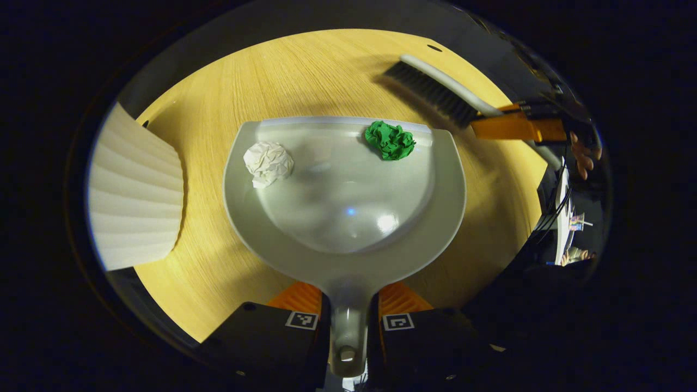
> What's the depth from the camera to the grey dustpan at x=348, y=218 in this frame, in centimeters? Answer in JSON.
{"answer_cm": 16.6}
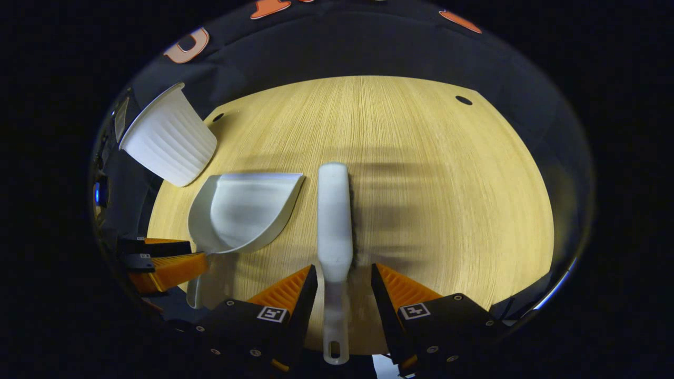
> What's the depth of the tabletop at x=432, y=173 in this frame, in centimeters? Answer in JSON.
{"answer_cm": 21.0}
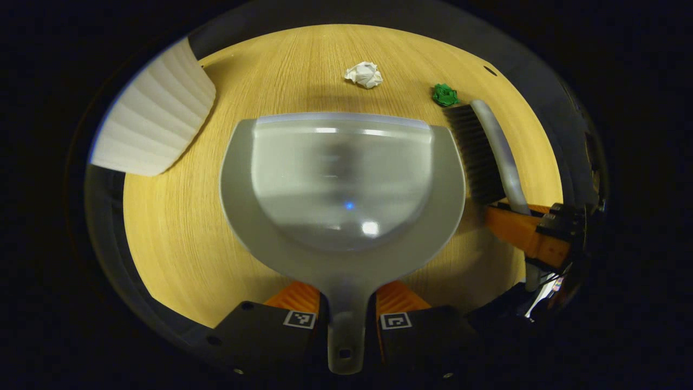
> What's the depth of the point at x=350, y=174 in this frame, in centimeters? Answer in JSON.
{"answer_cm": 16.0}
